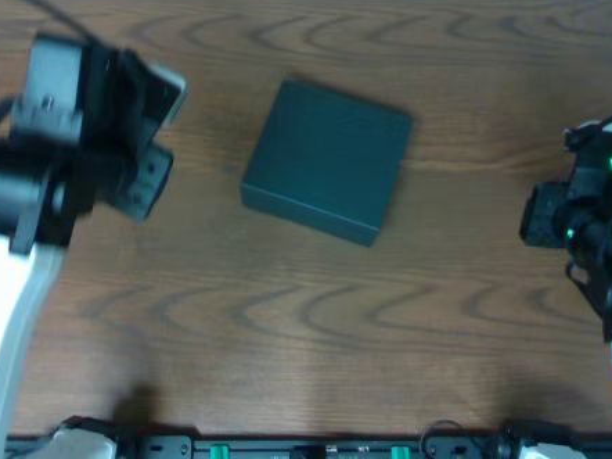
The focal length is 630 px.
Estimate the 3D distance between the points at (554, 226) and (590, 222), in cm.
5.2
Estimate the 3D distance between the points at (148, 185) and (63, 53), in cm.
16.0
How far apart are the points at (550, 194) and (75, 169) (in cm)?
45.9
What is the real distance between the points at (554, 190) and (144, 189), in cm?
40.0
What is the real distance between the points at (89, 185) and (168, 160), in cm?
13.1
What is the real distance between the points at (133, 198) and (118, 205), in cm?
1.6
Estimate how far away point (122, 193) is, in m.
0.566
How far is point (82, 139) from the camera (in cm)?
44.0
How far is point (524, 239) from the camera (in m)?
0.653
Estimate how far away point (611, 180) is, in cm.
53.9
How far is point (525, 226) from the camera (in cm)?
65.2
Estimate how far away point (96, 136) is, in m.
0.515
